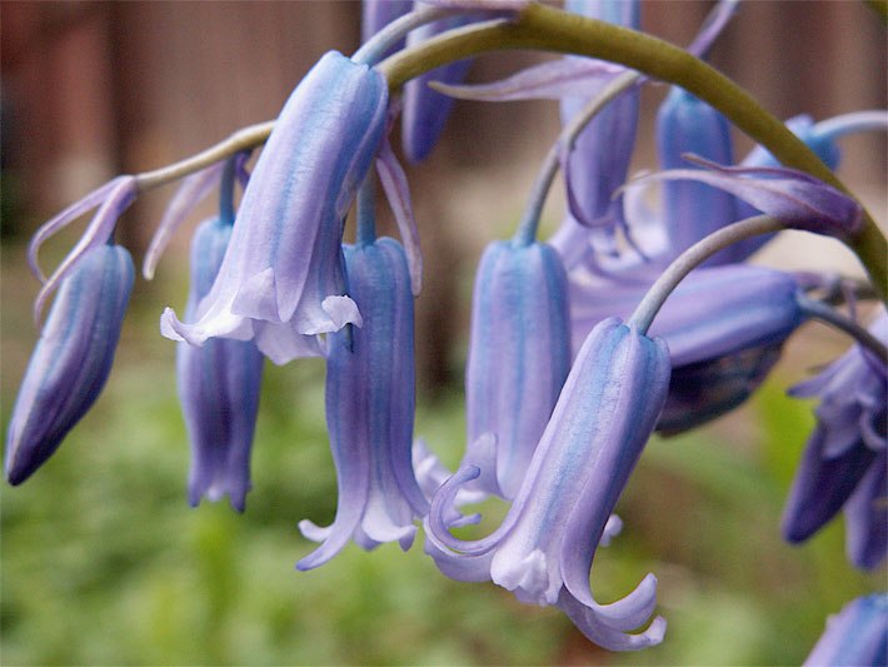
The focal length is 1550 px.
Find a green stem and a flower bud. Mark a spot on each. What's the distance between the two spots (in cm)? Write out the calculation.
Green stem: pixel (694, 262), depth ≈ 8.4 cm
Flower bud: pixel (70, 358), depth ≈ 9.2 cm
Offset across the image ≈ 3.6 cm
Depth offset = 9.2 − 8.4 = 0.8 cm
Distance = √(offset across the image² + depth offset²) = √(3.6² + 0.8²) = 3.7 cm
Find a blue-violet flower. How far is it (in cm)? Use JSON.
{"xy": [572, 491], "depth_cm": 8.2}
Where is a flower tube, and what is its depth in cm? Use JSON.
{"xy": [372, 411], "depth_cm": 9.1}
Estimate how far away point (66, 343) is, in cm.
9.2
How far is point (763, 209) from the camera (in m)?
0.087
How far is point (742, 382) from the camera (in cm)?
10.6
